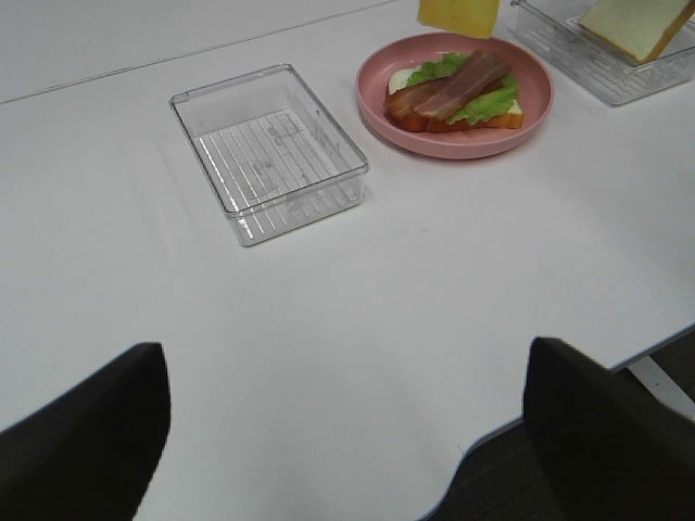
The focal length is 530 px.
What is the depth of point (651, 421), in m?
0.083
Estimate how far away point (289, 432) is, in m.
0.362
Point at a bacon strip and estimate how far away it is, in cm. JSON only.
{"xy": [438, 103], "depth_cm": 54.4}
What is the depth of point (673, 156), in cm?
52.8
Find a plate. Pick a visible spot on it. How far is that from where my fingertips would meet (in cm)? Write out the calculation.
Where the fingertips would meet: at (344, 377), depth ~ 12.1 cm
Plate: at (411, 51), depth ~ 63.6 cm
Forward = object depth - fingertip depth = 63.6 - 12.1 = 51.5 cm
Right of the fingertips ~ 7.8 cm
Down from the fingertips ~ -25.1 cm
Total distance = sqrt(forward**2 + right**2 + down**2) = sqrt(51.5**2 + 7.8**2 + (-25.1)**2) = 57.8 cm
